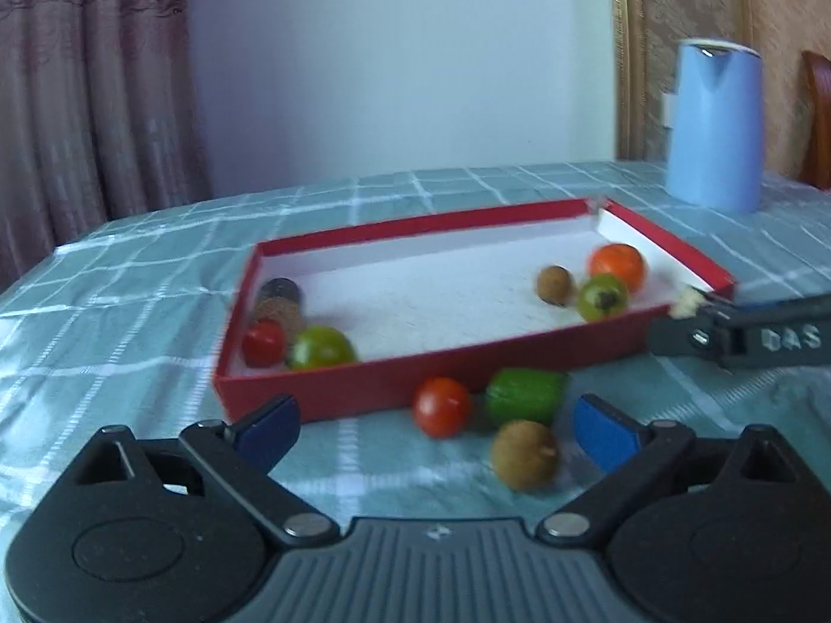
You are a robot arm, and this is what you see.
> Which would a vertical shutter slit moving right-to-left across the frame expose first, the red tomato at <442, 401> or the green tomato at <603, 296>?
The green tomato
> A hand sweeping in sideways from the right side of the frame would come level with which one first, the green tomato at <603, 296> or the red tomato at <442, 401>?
The green tomato
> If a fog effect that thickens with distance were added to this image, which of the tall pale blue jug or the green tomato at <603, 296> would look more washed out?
The tall pale blue jug
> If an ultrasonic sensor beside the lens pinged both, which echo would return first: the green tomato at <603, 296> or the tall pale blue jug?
The green tomato
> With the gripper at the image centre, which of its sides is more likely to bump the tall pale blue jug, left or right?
Right
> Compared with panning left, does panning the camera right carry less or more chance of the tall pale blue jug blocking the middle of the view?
More
